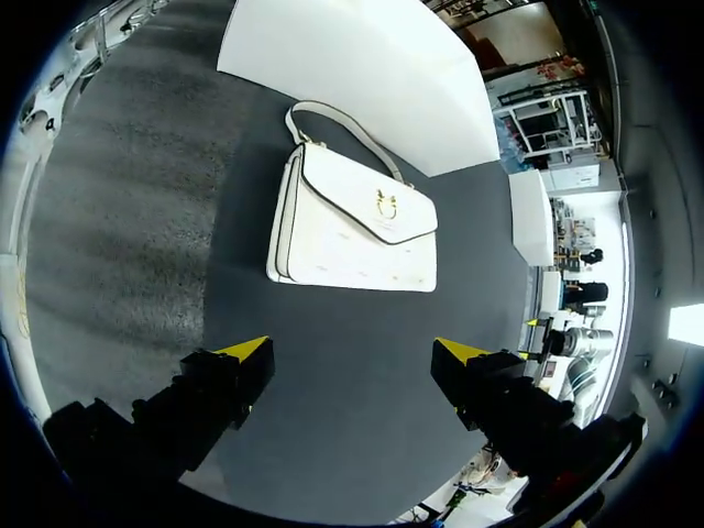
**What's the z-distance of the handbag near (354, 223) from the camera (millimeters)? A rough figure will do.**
215

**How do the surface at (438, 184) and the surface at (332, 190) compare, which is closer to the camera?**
surface at (332, 190)

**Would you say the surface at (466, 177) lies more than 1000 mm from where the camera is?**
No.

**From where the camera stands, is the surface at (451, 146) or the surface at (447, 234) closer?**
surface at (451, 146)

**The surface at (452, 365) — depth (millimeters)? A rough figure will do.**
89

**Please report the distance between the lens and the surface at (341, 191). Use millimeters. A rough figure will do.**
208

